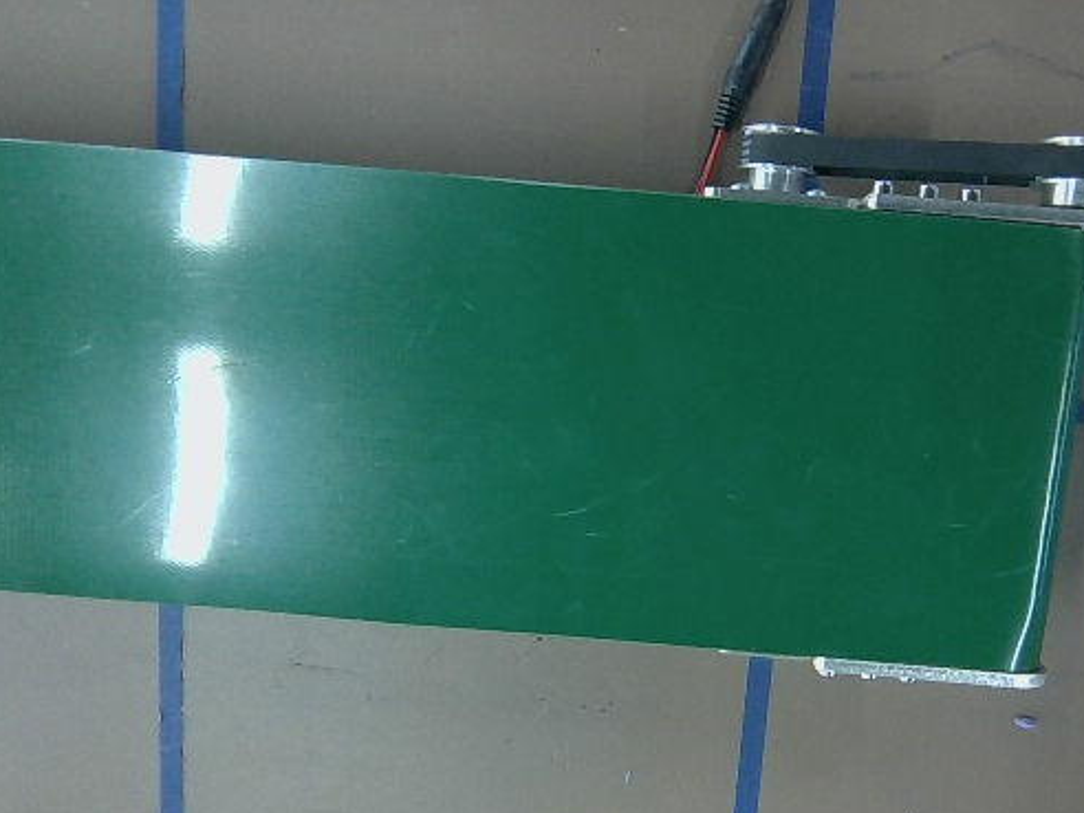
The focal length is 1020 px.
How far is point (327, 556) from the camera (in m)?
0.351
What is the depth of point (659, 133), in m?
0.388
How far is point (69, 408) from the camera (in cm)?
34.4
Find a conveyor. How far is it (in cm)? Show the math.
Pixel: (501, 426)
Opposite edges: (514, 631), (535, 184)
Size in pixels = sqrt((535 - 514)**2 + (631 - 184)**2) = 447 px
True size ~ 15.0 cm
Depth = focal length * true size / size in pixels = 1020 * 15.0 / 447 = 34.2 cm
